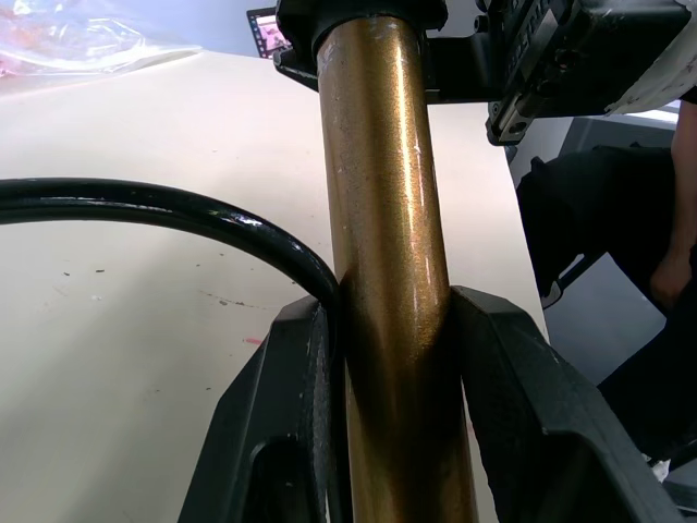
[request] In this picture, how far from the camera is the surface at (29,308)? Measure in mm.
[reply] 191 millimetres
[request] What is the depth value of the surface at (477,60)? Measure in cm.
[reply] 14.3 centimetres
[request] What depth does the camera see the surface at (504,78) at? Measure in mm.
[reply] 132 millimetres
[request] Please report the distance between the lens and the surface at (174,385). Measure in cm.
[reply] 16.6 centimetres
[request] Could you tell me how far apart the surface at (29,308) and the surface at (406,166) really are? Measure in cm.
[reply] 18.8 centimetres
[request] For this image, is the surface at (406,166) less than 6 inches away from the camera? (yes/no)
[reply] Yes
